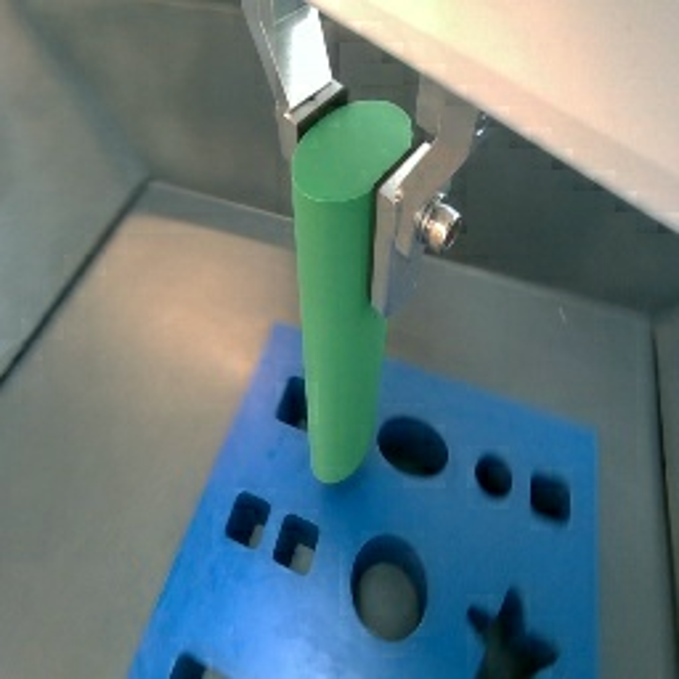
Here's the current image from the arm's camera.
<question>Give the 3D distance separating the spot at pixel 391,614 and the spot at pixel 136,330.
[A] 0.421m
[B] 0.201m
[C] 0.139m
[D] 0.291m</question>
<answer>D</answer>
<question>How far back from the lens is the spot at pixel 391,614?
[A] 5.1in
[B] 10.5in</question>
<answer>B</answer>
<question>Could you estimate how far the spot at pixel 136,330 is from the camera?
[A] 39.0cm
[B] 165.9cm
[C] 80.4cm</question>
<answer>A</answer>
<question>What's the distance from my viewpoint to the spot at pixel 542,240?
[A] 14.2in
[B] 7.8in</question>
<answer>A</answer>
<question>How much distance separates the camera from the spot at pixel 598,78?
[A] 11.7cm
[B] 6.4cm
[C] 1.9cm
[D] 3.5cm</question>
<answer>B</answer>
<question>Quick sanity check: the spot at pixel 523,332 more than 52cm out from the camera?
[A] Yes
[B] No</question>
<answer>B</answer>
